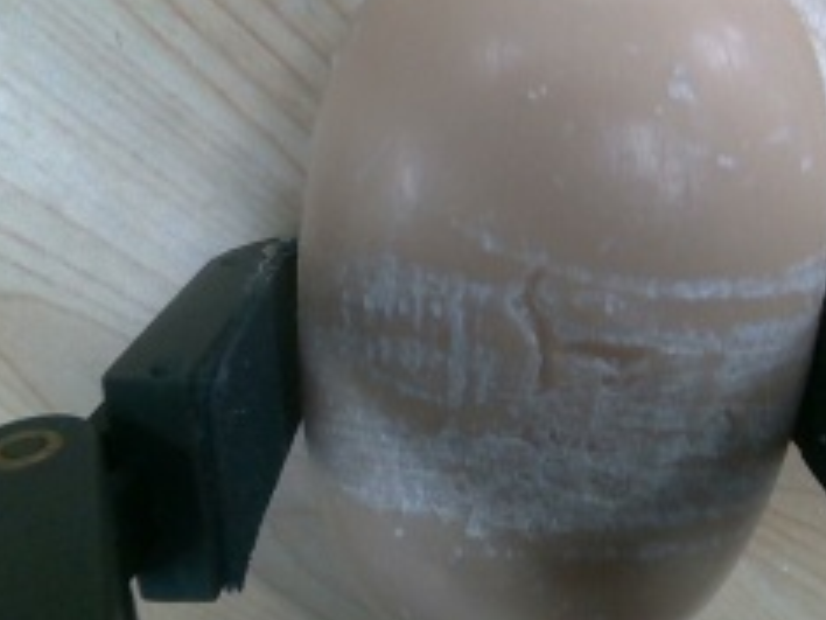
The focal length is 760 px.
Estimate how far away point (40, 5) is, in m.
0.090
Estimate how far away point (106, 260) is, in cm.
10.2
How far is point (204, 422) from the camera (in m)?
0.066
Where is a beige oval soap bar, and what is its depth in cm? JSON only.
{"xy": [561, 250], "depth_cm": 6.8}
